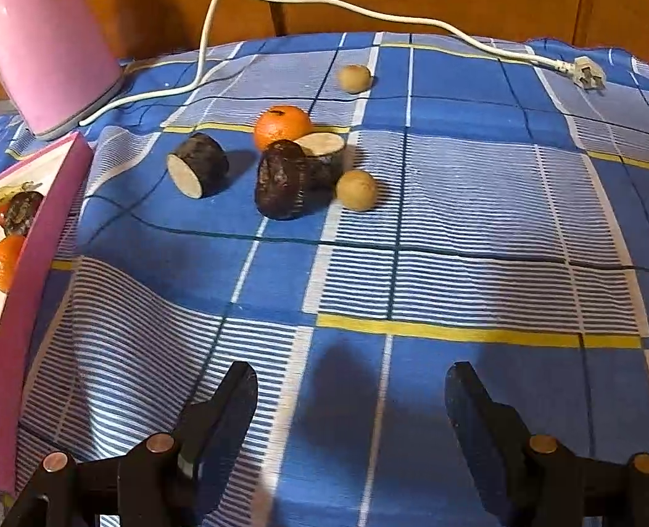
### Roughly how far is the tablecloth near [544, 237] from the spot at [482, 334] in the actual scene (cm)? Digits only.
7.2

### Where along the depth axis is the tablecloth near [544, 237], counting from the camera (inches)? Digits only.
7.1

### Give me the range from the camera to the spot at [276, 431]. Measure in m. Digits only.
0.139

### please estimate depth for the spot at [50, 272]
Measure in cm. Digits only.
21.0

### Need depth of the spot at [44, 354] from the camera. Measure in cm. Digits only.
17.0

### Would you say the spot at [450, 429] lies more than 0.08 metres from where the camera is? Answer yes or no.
Yes

